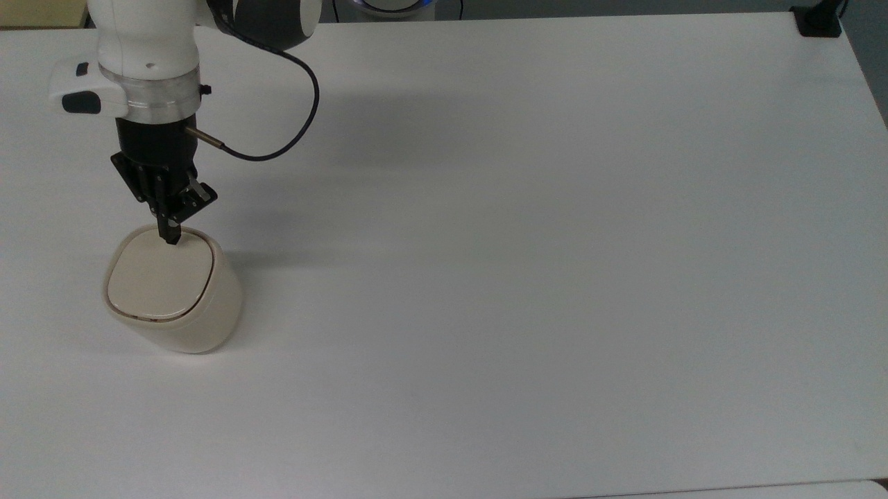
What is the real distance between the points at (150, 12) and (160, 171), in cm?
19.0
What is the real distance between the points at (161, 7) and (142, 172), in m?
0.202
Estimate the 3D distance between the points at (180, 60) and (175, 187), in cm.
15.1
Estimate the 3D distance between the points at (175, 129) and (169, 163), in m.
0.040
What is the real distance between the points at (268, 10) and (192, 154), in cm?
17.3
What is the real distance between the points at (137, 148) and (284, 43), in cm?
17.7
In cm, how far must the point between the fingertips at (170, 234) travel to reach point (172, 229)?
2.5
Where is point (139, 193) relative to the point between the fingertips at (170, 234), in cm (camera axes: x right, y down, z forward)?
-1.6, -4.5, -4.1
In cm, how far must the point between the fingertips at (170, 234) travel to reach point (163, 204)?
7.0
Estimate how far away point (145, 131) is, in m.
0.588
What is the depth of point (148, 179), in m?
0.661
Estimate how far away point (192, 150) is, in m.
0.636
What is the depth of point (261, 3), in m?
0.563
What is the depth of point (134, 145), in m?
0.602
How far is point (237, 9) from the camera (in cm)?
57.1
